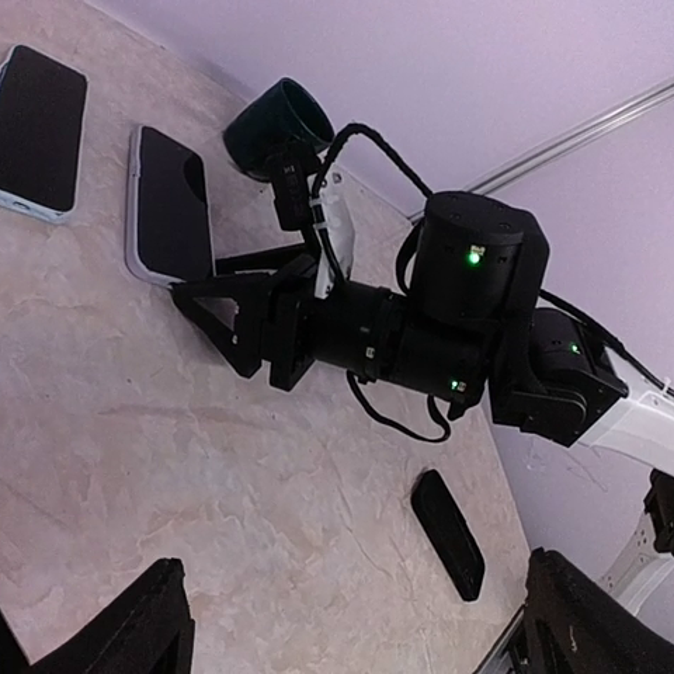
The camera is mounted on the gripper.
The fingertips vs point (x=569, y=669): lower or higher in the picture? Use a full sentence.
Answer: The fingertips are higher in the picture.
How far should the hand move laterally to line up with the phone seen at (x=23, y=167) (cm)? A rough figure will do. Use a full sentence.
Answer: The left/right displacement of the phone seen at (x=23, y=167) relative to the tool tip is 19 cm to the left.
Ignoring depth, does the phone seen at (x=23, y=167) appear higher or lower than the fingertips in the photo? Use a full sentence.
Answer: In the photo, the phone seen at (x=23, y=167) appears higher than the fingertips.
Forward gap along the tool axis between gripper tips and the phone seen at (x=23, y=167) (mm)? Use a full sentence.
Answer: Measured along the approach axis, the fingertips are short of the phone seen at (x=23, y=167) by 197 mm.
